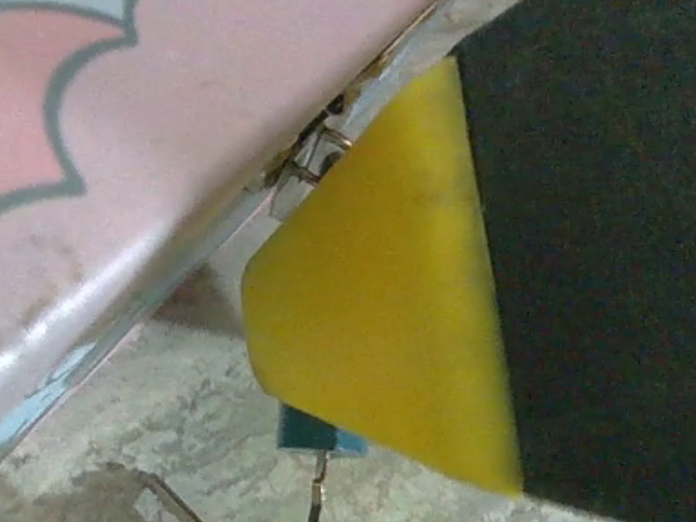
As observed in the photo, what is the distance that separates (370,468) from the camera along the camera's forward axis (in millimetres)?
128

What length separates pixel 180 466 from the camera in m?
0.109

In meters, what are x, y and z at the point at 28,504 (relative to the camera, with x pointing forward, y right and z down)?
(0.094, -0.045, 0.034)

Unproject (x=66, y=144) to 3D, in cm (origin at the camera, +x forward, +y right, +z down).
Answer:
(4.1, -1.7, -0.7)

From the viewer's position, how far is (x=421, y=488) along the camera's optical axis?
13.2 centimetres

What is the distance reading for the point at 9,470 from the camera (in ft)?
0.312

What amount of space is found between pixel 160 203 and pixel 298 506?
8.5 cm

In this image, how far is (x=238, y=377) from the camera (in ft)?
0.400

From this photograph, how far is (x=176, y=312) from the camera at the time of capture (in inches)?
4.78

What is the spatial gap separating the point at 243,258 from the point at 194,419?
35 millimetres

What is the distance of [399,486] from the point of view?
12.9 centimetres

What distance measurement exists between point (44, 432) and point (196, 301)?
0.035m

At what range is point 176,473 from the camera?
108mm

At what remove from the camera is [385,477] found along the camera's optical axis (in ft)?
0.421

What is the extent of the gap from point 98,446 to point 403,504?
2.20 inches

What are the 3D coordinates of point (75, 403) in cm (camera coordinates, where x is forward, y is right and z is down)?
(10.5, -4.2, 2.2)
